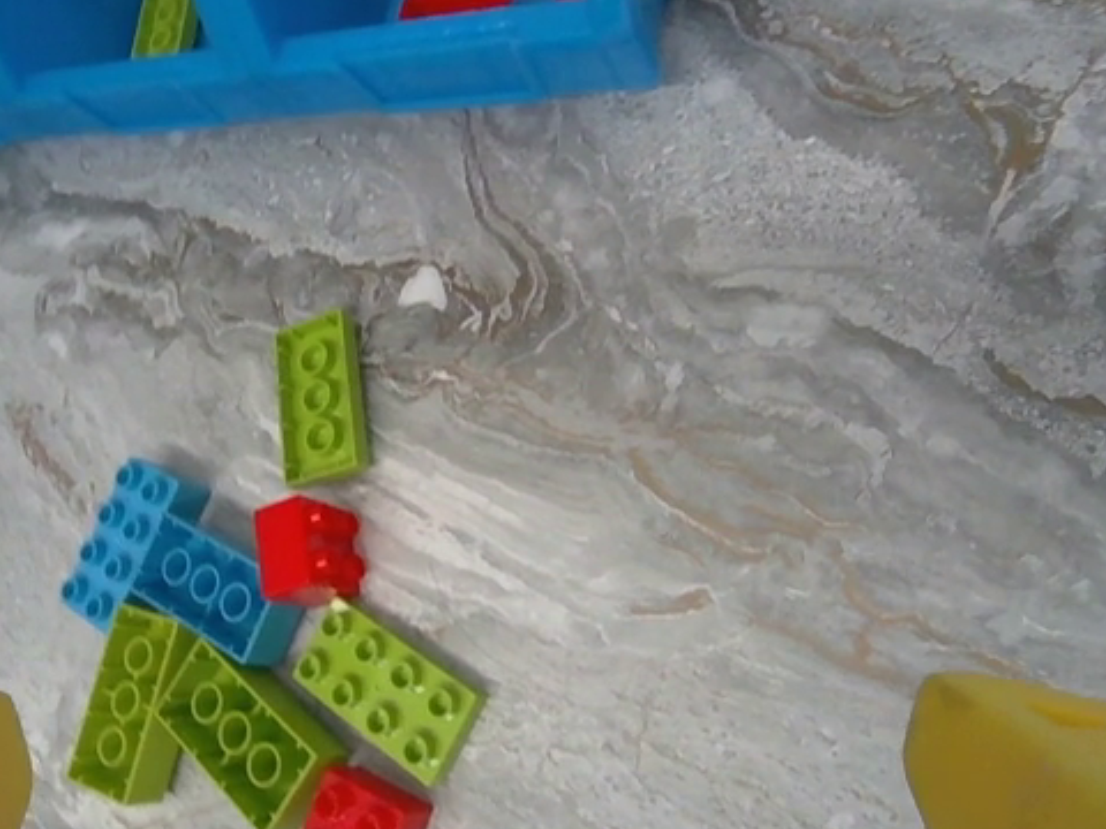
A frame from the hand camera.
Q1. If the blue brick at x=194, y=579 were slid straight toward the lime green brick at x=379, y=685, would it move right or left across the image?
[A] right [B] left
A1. [A]

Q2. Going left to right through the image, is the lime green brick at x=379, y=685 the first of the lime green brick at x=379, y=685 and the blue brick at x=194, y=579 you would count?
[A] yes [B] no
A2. [B]

